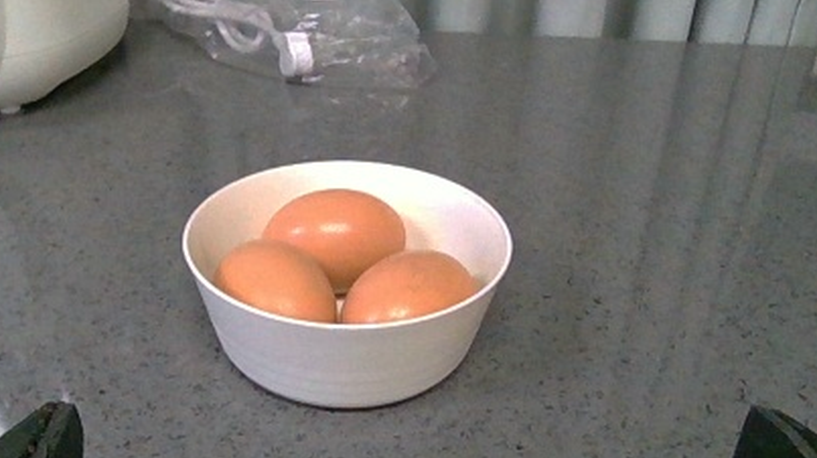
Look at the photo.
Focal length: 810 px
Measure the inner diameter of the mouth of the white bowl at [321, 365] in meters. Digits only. 0.112
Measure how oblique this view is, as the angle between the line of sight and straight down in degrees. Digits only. 61
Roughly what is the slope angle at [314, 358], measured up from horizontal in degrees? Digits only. 74
